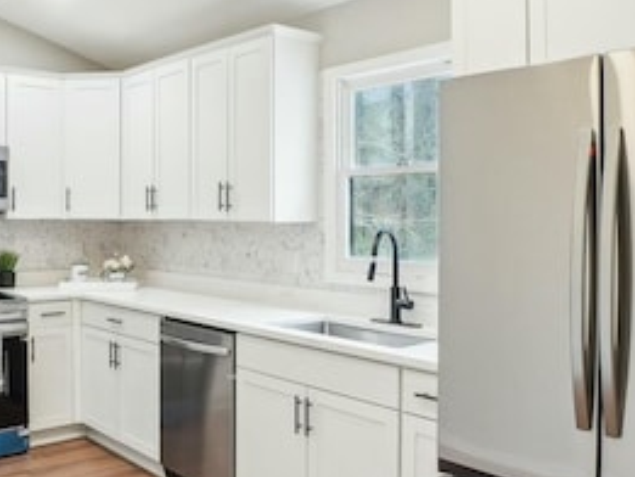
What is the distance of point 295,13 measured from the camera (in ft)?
13.6

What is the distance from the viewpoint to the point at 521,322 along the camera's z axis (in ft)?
7.15

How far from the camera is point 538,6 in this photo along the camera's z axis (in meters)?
2.48

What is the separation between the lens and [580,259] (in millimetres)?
2042

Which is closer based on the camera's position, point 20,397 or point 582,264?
point 582,264

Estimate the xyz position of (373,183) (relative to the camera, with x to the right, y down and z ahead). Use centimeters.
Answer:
(26, -28, 390)

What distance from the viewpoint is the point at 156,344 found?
3964mm

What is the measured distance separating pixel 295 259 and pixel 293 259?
2 cm

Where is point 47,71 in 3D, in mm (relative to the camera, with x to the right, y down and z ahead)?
(-1856, -1144, 4982)

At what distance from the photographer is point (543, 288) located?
2132 millimetres

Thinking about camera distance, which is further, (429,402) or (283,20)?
(283,20)

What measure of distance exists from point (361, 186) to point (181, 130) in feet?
3.84

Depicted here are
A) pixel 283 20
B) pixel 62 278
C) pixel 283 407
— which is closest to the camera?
pixel 283 407

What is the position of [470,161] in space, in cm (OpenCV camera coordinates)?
(43, -23, 229)

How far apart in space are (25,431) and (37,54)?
2534 millimetres

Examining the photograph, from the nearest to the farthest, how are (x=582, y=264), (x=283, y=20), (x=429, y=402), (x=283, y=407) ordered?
(x=582, y=264) < (x=429, y=402) < (x=283, y=407) < (x=283, y=20)

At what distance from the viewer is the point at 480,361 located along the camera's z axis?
7.46 feet

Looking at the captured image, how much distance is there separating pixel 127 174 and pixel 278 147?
4.69 ft

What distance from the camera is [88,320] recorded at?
178 inches

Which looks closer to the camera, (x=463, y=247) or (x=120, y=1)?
(x=463, y=247)

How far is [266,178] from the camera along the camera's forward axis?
3861 millimetres

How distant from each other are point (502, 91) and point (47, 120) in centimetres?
350

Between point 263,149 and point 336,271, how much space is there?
0.73m
